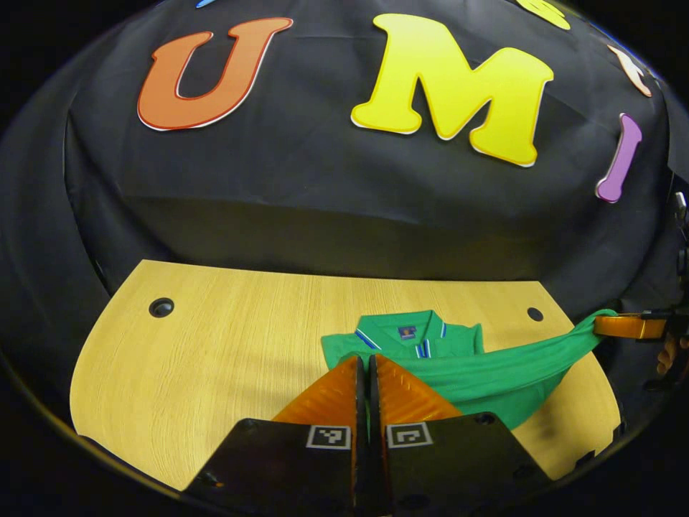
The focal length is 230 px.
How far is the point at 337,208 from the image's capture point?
425 mm

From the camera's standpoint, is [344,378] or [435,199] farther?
[435,199]

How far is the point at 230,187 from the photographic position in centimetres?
38.6

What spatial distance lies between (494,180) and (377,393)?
1.348 ft

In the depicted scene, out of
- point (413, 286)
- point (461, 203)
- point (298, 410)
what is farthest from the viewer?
point (413, 286)

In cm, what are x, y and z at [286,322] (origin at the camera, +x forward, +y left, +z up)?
(42.5, 11.8, -14.1)

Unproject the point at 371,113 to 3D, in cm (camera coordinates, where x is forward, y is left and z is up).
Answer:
(28.7, -3.2, 25.5)

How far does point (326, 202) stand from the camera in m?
0.417

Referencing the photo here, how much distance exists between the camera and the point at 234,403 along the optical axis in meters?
0.281

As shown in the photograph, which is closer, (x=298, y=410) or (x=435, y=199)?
(x=298, y=410)

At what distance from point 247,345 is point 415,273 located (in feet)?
1.332

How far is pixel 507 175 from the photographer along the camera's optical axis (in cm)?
30.5

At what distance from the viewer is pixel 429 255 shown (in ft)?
1.548

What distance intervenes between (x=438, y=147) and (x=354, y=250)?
0.286 meters

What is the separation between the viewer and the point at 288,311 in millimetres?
447

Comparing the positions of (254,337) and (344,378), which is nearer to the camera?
(344,378)

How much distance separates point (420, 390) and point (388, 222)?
1.204ft

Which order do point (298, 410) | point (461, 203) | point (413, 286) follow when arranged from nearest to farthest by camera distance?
1. point (298, 410)
2. point (461, 203)
3. point (413, 286)

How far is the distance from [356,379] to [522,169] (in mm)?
438

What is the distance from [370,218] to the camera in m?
0.427

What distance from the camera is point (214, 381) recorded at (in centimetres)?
31.1

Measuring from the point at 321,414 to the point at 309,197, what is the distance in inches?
15.62

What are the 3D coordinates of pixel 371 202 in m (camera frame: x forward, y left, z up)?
(0.407, -0.047, 0.117)
